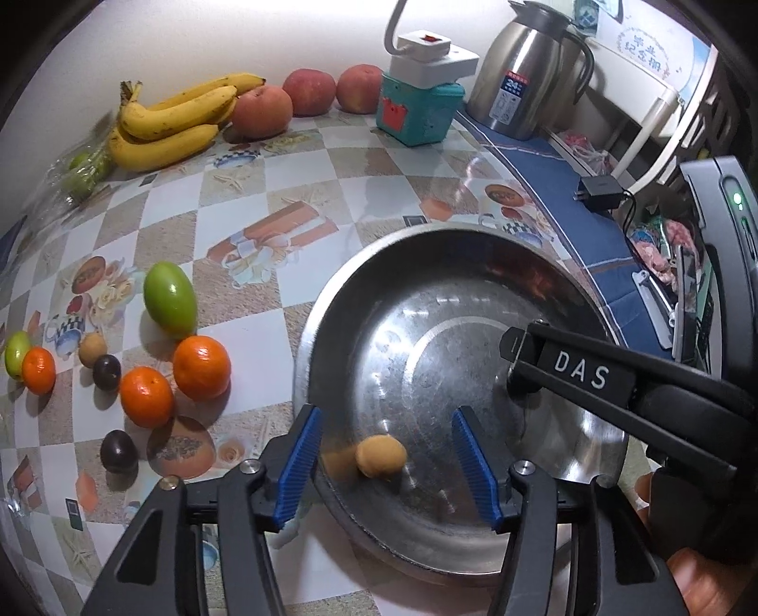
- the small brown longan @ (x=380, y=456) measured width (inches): 1.0
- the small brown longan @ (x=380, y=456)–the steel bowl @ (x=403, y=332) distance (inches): 3.3
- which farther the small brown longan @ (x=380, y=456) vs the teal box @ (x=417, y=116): teal box
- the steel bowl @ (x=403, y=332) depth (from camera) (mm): 192
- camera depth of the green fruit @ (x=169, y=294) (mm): 142
